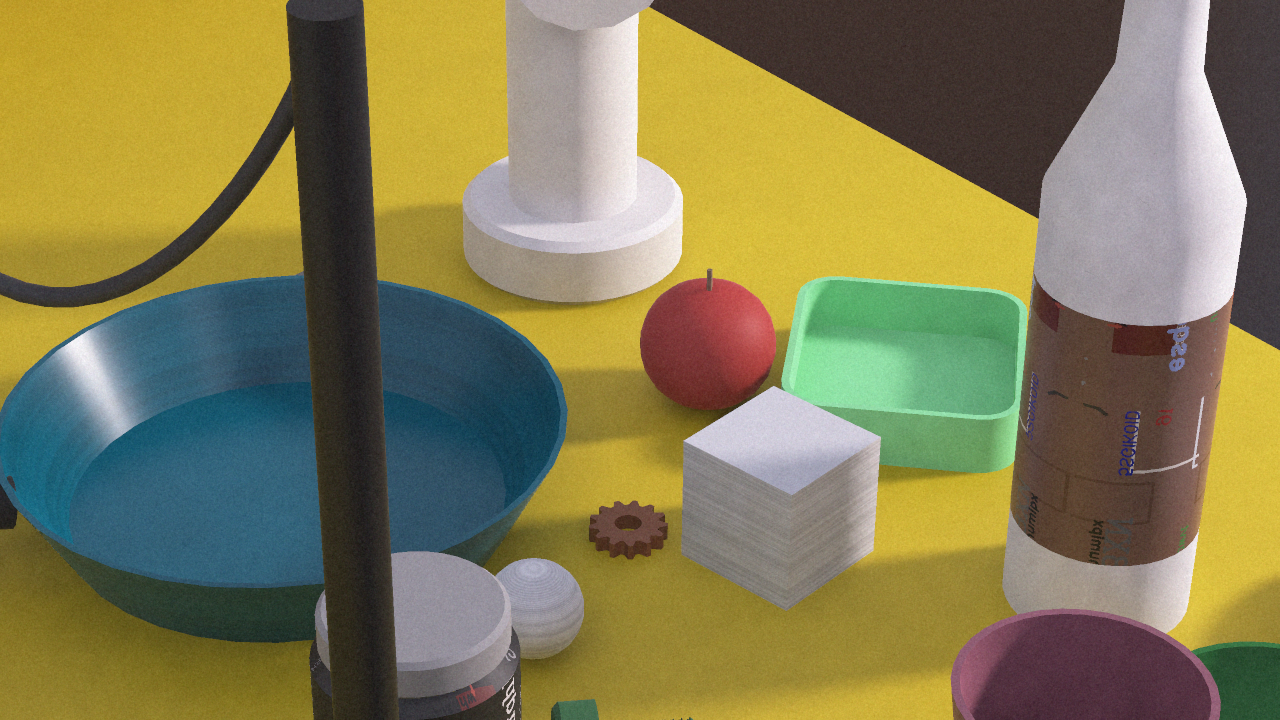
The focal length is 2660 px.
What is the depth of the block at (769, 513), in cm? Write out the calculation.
True size ≈ 8.0 cm
Opposite edges: (736, 583), (820, 408)
Size in the image = √((820 − 736)² + (583 − 408)²) = 194 px
Distance = focal length × true size ÷ size in the image = 2660 × 8.0 ÷ 194 = 109.7 cm
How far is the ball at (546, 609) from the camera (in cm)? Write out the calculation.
True size ≈ 3.8 cm
Opposite edges: (530, 558), (559, 651)
Size in the image = √((559 − 530)² + (651 − 558)²) = 97 px
Distance = focal length × true size ÷ size in the image = 2660 × 3.8 ÷ 97 = 104.2 cm
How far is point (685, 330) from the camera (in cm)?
117.7
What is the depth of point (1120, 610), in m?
1.055
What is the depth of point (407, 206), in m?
1.372
